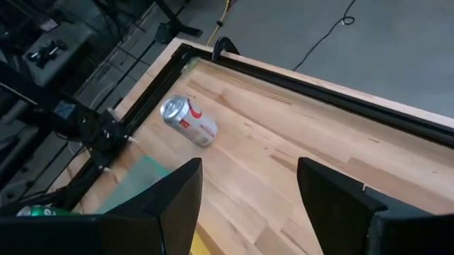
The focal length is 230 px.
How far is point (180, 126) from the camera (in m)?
0.441
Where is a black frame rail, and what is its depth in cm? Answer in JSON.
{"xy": [64, 199], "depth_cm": 62.9}
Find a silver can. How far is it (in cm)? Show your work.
Pixel: (194, 125)
Edge pixels: (165, 102), (213, 136)
Size in pixels = √((213 − 165)² + (136 − 102)²) = 59 px
Real size ≈ 12.4 cm
Depth = focal length × real size / size in pixels = 230 × 12.4 / 59 = 48.3 cm
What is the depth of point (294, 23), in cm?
186.7
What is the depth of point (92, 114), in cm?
59.8
